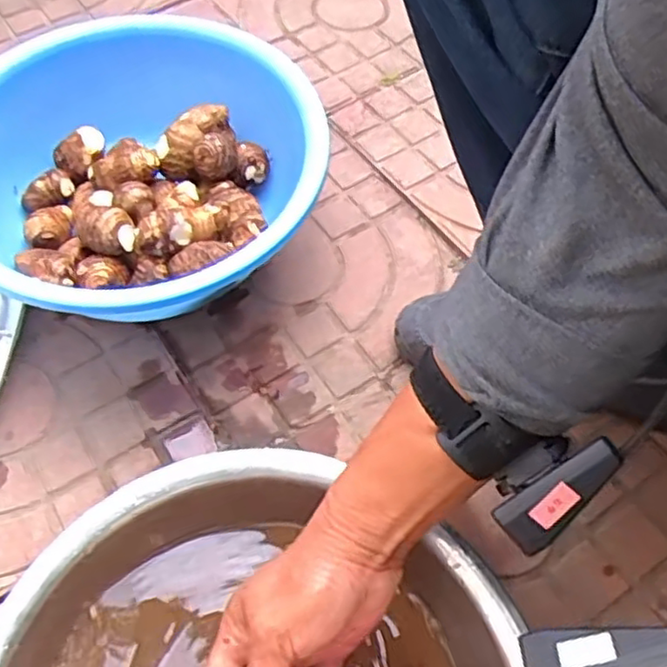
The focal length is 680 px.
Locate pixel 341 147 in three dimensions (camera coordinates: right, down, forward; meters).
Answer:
(0.009, -0.211, 0.769)

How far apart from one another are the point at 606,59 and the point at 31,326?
543 millimetres

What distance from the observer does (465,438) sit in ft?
1.147

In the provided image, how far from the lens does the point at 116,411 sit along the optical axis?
59.3 cm

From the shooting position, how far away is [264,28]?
0.886 meters

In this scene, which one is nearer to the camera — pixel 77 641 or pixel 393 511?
pixel 393 511

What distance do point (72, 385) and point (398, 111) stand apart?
47.8 cm

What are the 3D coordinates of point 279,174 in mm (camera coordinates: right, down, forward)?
(-56, -166, 704)

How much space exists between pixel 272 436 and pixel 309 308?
0.441 ft

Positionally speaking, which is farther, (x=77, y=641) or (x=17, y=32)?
(x=17, y=32)

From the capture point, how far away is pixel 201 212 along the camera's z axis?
60.7 cm

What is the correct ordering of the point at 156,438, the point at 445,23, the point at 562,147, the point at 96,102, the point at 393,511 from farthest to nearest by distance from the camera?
1. the point at 96,102
2. the point at 156,438
3. the point at 393,511
4. the point at 445,23
5. the point at 562,147

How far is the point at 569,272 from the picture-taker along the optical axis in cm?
31.2

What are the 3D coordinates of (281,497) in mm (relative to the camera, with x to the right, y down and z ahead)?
(-37, 116, 490)

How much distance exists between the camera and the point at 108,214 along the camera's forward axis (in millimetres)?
602

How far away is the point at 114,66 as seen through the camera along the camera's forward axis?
703mm

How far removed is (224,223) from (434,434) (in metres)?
0.334

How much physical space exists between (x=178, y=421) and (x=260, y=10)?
0.609 meters

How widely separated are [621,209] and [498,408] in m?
0.107

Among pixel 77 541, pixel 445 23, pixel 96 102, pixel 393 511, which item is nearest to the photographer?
pixel 445 23

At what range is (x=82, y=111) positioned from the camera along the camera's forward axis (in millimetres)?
731

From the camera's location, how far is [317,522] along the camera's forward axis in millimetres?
393
